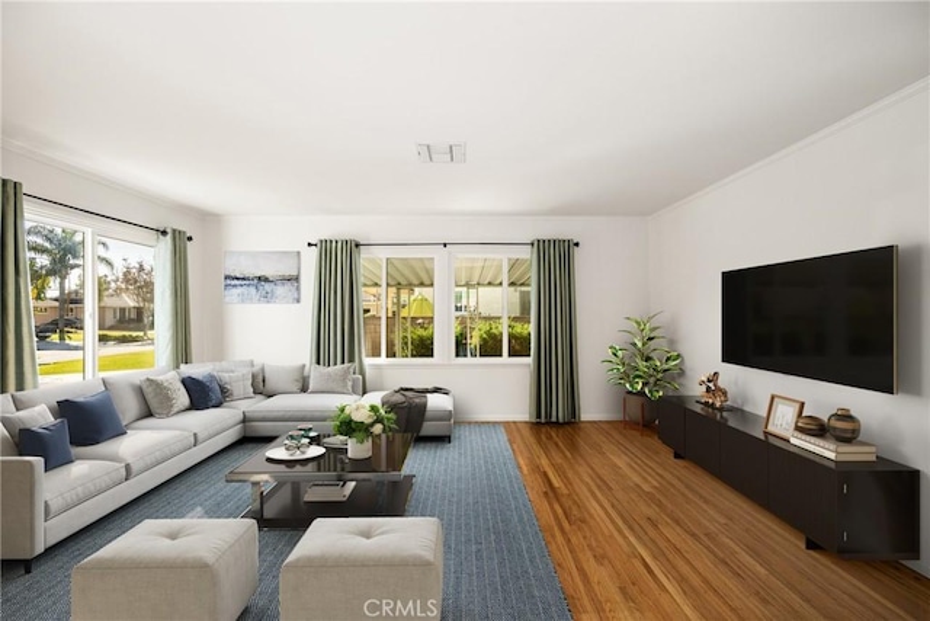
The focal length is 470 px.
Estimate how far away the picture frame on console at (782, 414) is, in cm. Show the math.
Edges: (788, 397), (776, 437)
True span ≈ 29.1 cm
Apparent span = √((788 - 776)² + (437 - 397)²) = 42 px
Depth = focal length × true span / apparent span = 470 × 29.1 / 42 = 325.6 cm
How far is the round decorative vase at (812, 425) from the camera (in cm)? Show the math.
Edges: (795, 424), (826, 430)
True span ≈ 19.8 cm
Apparent span = √((826 - 795)² + (430 - 424)²) = 32 px
Depth = focal length × true span / apparent span = 470 × 19.8 / 32 = 290.8 cm
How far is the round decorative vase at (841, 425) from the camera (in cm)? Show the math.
Edges: (843, 407), (843, 442)
True span ≈ 20.2 cm
Apparent span = 442 - 407 = 35 px
Depth = focal length × true span / apparent span = 470 × 20.2 / 35 = 271.3 cm
